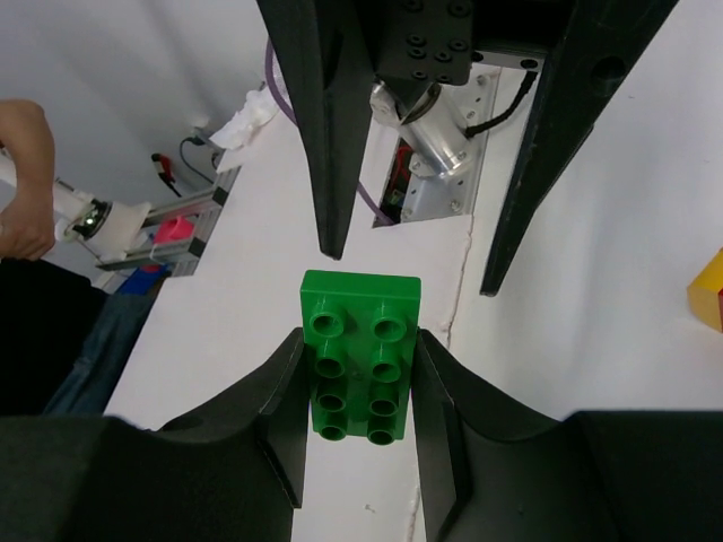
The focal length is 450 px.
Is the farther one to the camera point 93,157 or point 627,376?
point 93,157

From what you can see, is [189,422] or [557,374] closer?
[189,422]

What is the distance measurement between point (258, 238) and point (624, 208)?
496 mm

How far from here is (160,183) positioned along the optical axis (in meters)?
1.59

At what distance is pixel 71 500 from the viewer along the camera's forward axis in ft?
0.10

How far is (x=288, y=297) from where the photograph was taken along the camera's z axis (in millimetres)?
567

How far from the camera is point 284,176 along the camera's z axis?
72.2cm

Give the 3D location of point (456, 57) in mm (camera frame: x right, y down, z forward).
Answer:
(31, -78, 157)

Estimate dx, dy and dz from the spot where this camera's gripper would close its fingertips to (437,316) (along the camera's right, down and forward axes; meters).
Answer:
(0.067, 0.016, 0.270)

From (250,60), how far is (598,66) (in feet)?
3.48

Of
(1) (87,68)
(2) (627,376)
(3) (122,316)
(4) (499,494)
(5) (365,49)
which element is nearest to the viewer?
(4) (499,494)

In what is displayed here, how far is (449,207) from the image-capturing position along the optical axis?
0.47 m

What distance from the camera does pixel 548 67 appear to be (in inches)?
4.70

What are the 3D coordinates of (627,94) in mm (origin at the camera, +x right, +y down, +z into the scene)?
(240, -170, 410)

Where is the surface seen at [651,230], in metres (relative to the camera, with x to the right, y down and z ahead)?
(0.217, -0.035, 0.340)

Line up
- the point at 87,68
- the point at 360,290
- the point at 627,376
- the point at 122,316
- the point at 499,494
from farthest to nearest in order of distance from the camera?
the point at 87,68
the point at 122,316
the point at 627,376
the point at 360,290
the point at 499,494

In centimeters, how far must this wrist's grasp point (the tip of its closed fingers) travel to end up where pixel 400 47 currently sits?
10.6

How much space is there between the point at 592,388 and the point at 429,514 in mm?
255

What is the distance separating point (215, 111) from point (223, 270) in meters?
0.68

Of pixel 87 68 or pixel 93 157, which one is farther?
pixel 93 157

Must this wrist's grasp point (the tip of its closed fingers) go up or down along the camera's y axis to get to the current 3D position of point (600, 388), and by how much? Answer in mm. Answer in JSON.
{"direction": "down", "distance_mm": 58}

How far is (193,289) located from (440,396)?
0.71 m

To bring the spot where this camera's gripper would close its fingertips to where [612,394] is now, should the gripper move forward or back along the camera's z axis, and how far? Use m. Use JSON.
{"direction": "forward", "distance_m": 0.156}

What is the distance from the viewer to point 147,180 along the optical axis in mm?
1592

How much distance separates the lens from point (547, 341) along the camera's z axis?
1.147ft

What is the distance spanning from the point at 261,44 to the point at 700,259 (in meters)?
0.95

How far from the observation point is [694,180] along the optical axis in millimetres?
338
